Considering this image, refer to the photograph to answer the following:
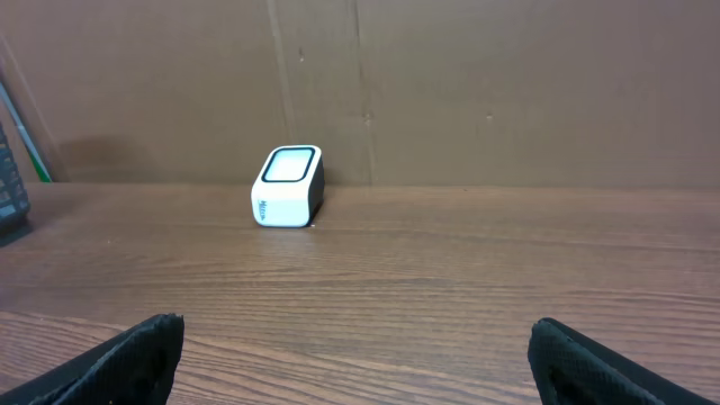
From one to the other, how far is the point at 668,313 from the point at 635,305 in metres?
0.024

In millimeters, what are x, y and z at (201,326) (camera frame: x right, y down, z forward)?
(-157, 128, 369)

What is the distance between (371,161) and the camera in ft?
2.082

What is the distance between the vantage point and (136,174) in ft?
2.637

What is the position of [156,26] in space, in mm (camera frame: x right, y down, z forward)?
(-351, -306, 635)

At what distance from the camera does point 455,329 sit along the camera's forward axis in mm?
332

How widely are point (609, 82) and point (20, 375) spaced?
743mm

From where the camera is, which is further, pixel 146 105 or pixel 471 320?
pixel 146 105

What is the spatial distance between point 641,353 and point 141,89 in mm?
840

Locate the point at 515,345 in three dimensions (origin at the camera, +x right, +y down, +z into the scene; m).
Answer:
(0.135, 0.123, 0.308)

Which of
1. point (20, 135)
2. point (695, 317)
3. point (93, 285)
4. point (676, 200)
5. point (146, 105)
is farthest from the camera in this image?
point (20, 135)

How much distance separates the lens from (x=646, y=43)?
1.518 feet

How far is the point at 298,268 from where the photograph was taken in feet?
1.455

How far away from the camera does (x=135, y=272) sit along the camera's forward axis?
471 mm

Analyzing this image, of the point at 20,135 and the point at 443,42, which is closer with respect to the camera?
the point at 443,42

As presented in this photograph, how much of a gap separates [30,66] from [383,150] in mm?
760

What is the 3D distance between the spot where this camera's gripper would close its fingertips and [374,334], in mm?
257

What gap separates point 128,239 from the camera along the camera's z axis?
1.831ft

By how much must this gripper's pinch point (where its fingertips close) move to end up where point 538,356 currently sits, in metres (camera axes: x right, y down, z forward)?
(0.046, 0.004, -0.004)

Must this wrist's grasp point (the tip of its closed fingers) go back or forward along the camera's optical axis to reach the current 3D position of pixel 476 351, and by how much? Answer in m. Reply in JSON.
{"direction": "forward", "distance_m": 0.213}

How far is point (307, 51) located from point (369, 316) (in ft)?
1.405

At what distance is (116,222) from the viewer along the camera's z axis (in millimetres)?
620

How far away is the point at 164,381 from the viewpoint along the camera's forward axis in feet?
0.289

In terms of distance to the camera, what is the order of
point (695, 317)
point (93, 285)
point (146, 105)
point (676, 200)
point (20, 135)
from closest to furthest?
point (695, 317)
point (93, 285)
point (676, 200)
point (146, 105)
point (20, 135)

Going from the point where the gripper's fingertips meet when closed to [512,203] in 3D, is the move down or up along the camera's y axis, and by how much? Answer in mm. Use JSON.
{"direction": "up", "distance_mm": 32}

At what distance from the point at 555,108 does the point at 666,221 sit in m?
0.201

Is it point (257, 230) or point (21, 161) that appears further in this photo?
point (21, 161)
